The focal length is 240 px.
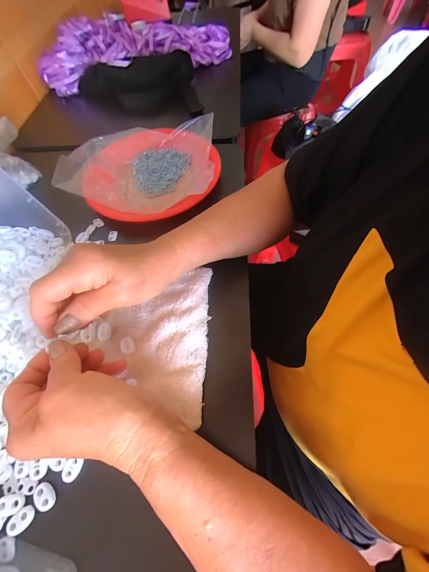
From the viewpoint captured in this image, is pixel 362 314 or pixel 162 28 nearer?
pixel 362 314

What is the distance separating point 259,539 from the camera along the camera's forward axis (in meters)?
0.154

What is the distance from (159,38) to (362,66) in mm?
1359

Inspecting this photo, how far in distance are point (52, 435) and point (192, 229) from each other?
209 millimetres

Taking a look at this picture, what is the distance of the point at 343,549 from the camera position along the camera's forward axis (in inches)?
6.94

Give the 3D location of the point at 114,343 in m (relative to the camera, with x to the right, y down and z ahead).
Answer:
(-0.115, 0.066, 0.275)

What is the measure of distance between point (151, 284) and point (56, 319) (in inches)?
3.33

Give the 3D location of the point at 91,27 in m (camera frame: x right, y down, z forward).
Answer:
(-0.266, -0.559, 0.529)

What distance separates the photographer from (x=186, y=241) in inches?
9.87

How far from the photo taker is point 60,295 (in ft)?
0.638

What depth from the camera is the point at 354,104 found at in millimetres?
1274

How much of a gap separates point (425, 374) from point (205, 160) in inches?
16.35

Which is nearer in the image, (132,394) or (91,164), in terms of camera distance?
(132,394)

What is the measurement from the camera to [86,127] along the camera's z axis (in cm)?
61.5

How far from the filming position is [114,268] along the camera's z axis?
19.7 cm

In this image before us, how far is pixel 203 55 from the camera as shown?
64.2cm

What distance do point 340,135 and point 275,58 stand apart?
1.043 metres

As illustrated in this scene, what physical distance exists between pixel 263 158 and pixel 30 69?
815 millimetres

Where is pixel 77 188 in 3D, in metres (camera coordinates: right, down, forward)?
(-0.212, -0.149, 0.374)

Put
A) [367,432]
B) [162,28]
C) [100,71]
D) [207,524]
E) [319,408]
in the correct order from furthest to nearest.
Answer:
[162,28]
[100,71]
[319,408]
[367,432]
[207,524]

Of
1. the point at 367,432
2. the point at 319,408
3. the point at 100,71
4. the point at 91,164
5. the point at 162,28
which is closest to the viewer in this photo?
the point at 367,432

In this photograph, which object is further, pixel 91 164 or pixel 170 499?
pixel 91 164

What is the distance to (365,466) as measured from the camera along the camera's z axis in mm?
171
